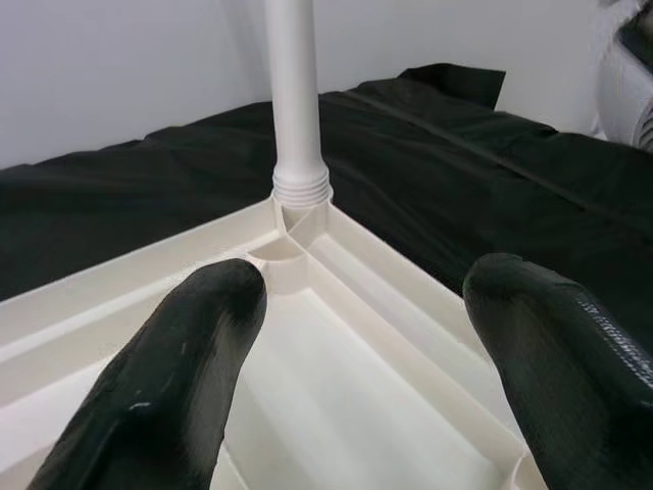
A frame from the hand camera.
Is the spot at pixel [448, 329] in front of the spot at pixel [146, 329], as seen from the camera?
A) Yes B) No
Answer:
B
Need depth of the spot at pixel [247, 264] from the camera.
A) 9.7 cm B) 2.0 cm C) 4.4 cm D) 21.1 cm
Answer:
A
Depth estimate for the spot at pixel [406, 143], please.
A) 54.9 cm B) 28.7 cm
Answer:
A
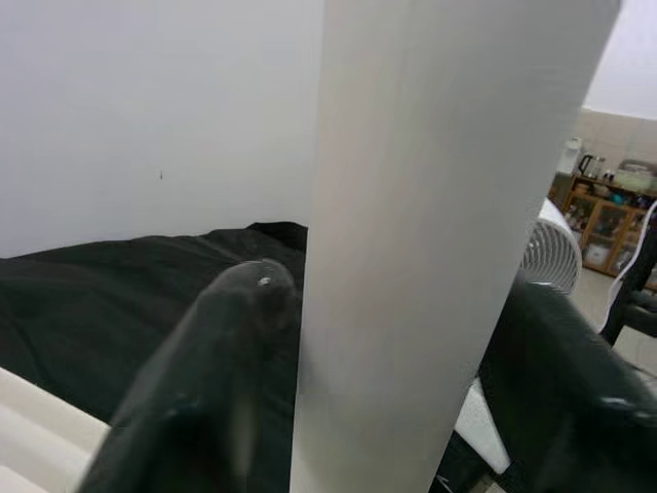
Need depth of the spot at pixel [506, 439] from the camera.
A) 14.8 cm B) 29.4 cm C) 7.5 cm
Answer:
C
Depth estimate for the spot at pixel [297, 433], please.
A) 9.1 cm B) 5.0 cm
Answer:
A
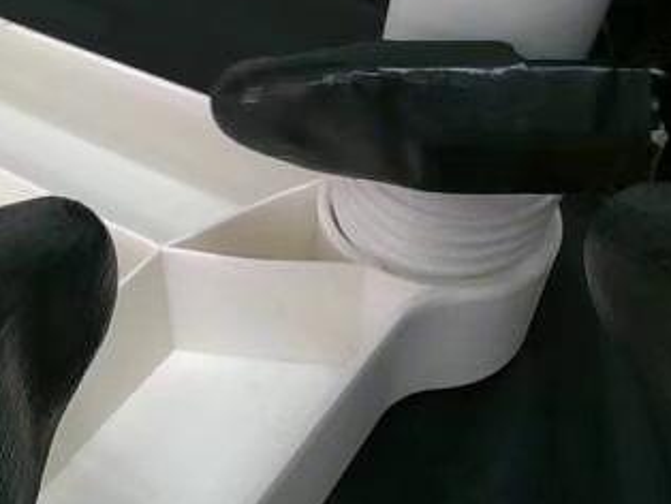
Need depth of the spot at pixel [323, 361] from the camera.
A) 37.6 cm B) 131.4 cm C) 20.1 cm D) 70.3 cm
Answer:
C
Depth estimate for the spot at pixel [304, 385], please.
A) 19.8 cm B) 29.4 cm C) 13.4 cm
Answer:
A
